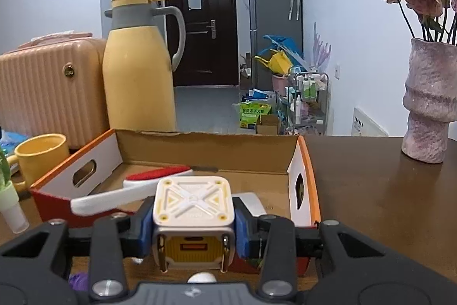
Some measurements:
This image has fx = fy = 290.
Q: Can you see a cream cube-shaped gadget? Yes or no?
A: Yes.
